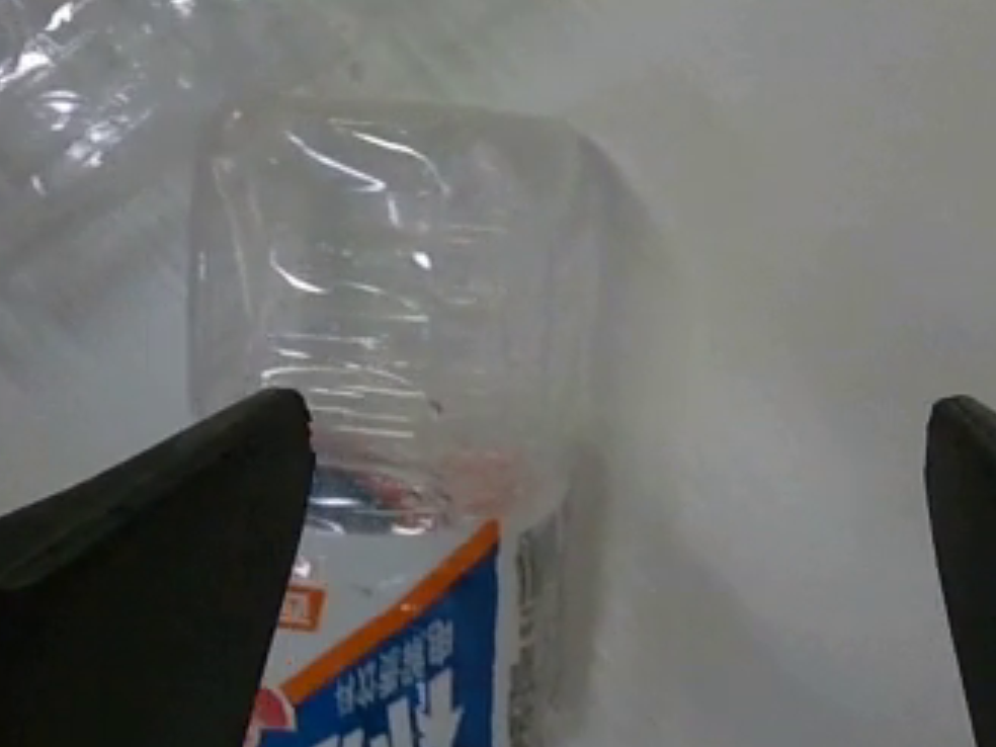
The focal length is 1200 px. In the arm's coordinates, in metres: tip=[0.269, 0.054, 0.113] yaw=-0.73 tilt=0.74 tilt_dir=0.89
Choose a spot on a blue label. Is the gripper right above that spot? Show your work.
Blue label: pixel (371, 739)
Going straight down, the gripper lands at: (656, 293)
Gap right in the image ~ -0.045 m
Gap up in the image ~ -0.067 m
Image right, in the arm's axes = (cos(yaw), sin(yaw)) = (cos(-0.73), sin(-0.73)) = (0.745, -0.667)
Image up, in the arm's axes = (-sin(yaw), cos(yaw)) = (0.667, 0.745)
Move = gap right * image right + gap up * image up = -0.045 * (0.745, -0.667) + (-0.067) * (0.667, 0.745) = (-0.078, -0.020) m
Goal = tip + move = (0.269, 0.054) + (-0.078, -0.020) = (0.191, 0.034) m
Distance to move = sqrt((-0.078)**2 + (-0.020)**2) = 0.081 m
Lined up (within 0.02 m)? 0.081 >= 0.02, so no
